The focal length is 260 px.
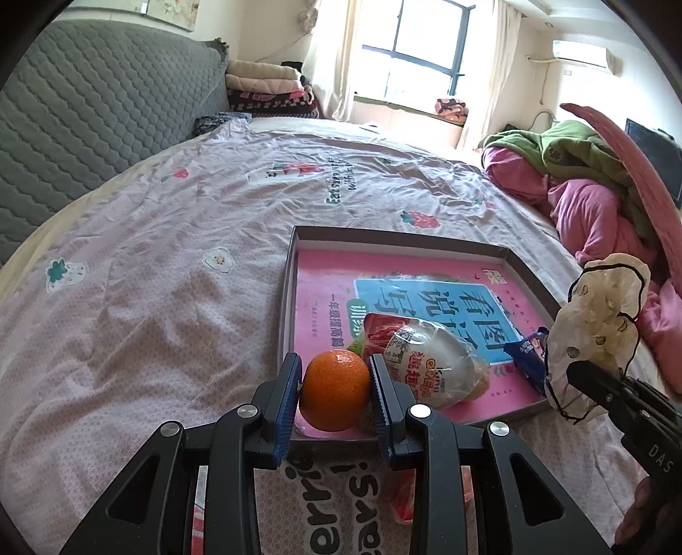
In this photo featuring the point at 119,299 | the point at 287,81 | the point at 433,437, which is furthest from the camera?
the point at 287,81

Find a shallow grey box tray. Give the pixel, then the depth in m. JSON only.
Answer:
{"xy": [529, 273], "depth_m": 0.283}

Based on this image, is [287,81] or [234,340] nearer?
[234,340]

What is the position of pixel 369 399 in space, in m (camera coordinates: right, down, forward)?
(0.014, 0.045, 0.104)

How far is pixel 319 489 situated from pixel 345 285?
0.606ft

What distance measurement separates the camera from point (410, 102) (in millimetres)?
2324

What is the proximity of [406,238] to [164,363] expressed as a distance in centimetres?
28.4

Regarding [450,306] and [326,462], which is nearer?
[326,462]

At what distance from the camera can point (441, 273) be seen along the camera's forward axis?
0.296 metres

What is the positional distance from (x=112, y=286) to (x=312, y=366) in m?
0.240

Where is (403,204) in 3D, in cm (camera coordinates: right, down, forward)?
(11.9, -15.8, 43.9)

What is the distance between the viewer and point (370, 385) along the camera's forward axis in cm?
10.5

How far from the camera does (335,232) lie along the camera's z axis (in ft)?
0.961

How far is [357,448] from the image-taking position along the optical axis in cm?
12.3

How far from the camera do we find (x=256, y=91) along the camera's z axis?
128.1 cm

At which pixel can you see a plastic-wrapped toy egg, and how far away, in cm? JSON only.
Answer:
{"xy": [431, 367], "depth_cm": 11.8}

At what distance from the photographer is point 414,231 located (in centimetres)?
37.6

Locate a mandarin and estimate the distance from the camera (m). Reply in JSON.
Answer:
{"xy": [335, 395], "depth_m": 0.097}

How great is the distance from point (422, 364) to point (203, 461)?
0.102m

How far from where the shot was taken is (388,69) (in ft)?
7.612
